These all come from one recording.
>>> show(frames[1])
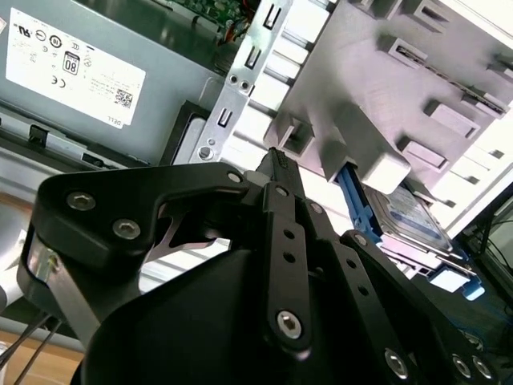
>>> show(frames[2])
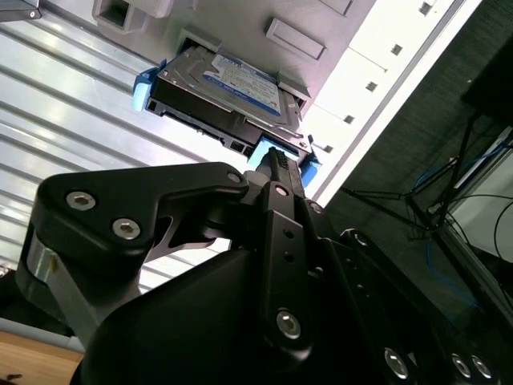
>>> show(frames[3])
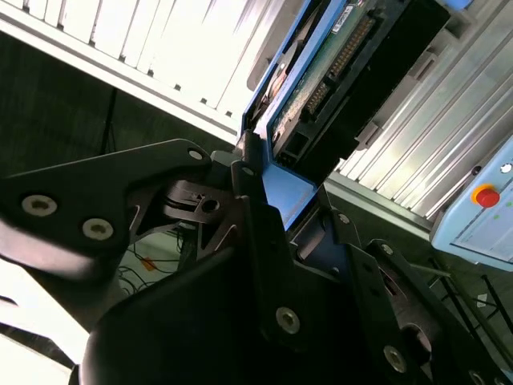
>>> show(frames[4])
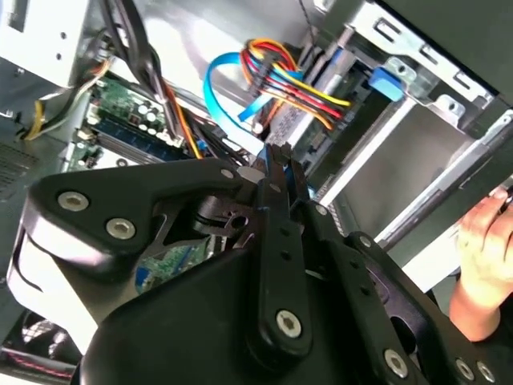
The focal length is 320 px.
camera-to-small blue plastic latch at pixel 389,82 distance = 15.0 cm
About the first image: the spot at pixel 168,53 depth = 18.3 cm
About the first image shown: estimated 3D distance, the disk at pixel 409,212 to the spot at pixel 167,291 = 29.1 cm
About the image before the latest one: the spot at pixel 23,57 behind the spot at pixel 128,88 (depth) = 72.7 cm
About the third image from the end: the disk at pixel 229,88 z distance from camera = 20.9 cm
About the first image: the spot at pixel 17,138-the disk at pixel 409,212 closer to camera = the spot at pixel 17,138
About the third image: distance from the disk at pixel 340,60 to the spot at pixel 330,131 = 2.7 cm
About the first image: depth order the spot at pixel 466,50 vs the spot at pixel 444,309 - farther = the spot at pixel 444,309
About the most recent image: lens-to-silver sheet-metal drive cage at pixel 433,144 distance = 21.6 cm
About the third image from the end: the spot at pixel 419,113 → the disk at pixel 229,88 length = 116.9 cm
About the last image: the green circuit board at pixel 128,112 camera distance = 30.4 cm
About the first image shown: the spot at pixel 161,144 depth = 21.1 cm
